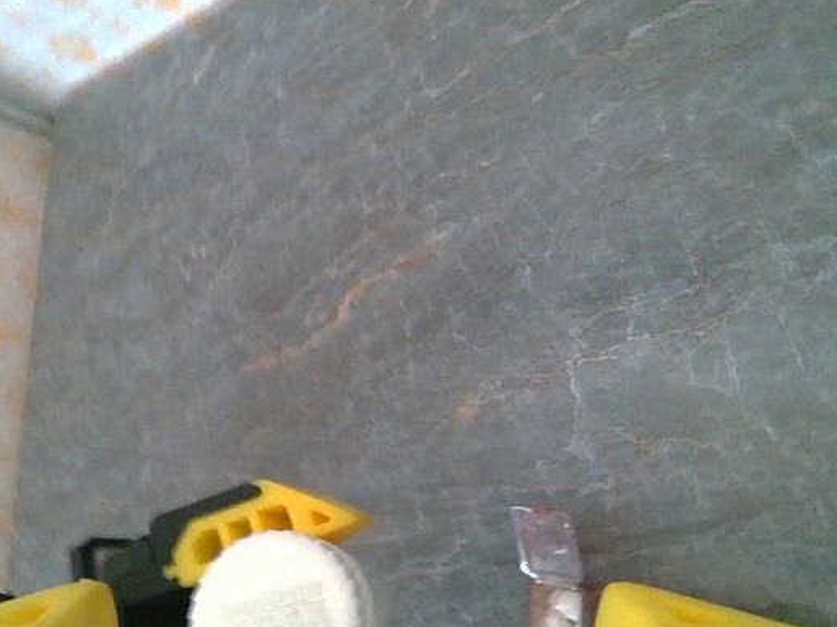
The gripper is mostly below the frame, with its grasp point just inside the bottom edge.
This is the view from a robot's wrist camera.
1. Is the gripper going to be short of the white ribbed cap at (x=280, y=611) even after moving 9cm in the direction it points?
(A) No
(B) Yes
A
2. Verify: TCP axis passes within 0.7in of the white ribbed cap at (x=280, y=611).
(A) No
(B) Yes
A
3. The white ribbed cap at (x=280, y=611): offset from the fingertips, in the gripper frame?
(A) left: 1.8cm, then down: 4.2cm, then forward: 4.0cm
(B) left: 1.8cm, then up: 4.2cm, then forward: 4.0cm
A
